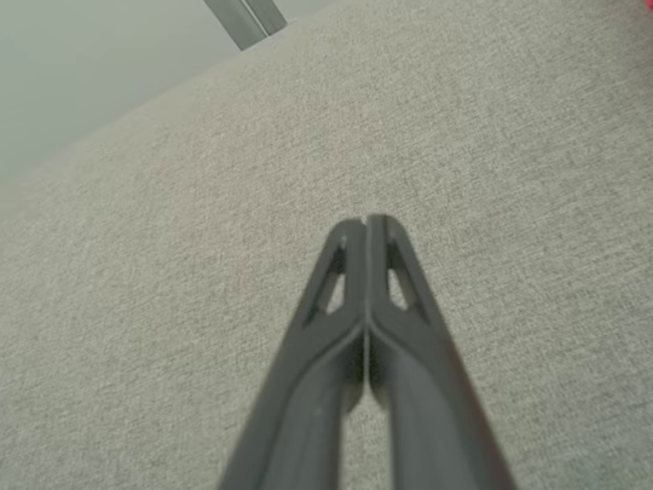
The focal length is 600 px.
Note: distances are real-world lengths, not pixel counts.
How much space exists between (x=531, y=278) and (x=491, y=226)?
0.026m

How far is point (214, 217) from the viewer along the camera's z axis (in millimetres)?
294

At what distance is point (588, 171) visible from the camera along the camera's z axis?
201 mm

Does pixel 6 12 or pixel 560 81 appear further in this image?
pixel 6 12

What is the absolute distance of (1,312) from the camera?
0.343m

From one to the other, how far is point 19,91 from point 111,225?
57.1cm

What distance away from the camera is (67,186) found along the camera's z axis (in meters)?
0.421

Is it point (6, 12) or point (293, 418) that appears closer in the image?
point (293, 418)

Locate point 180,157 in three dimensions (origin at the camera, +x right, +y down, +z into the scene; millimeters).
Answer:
(-86, -51, 353)

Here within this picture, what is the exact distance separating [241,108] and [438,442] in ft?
1.043

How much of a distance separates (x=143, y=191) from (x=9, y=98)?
57.7 centimetres

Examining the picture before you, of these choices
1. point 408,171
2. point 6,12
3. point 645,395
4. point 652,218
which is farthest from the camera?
point 6,12

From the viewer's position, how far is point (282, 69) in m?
0.370

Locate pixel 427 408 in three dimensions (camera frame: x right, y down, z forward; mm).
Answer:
(12, 18, 69)

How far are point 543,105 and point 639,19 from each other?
5.7 centimetres

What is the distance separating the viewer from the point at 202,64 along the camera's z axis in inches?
30.72

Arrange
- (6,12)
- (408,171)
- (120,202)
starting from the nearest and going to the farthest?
(408,171) → (120,202) → (6,12)

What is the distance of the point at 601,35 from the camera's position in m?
0.237

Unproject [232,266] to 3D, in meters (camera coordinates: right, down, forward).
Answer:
(-0.040, 0.009, 0.262)

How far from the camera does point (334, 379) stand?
75mm

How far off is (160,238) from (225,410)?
11.5 centimetres

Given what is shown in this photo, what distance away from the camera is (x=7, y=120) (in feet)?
2.705

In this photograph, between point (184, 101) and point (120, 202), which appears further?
point (184, 101)
